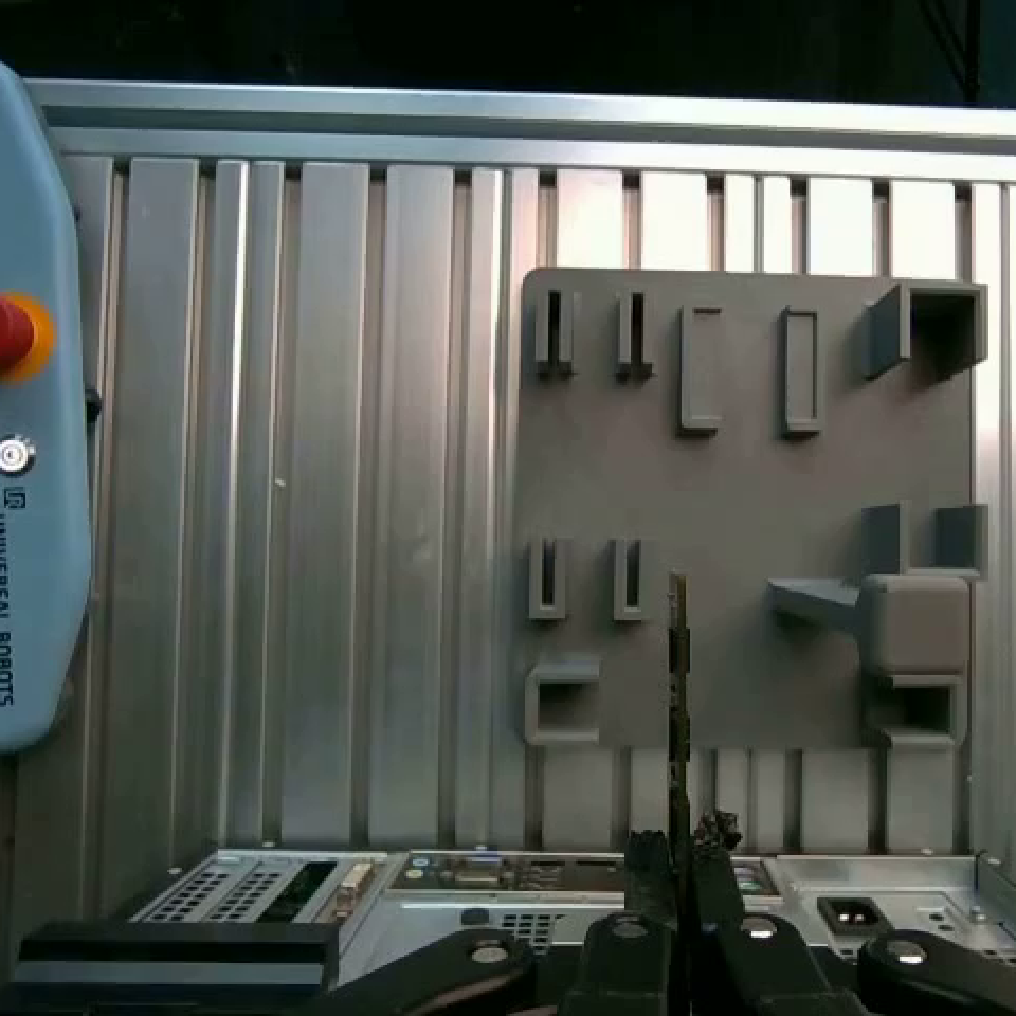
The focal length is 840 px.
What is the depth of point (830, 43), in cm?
121.2
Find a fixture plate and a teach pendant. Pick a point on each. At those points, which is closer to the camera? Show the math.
Fixture plate: pixel (752, 511), depth ~ 38.1 cm
Teach pendant: pixel (1, 424), depth ~ 34.2 cm
Compare the depths: 34.2 < 38.1
Answer: teach pendant
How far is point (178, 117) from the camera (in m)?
0.388
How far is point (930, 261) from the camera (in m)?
0.395
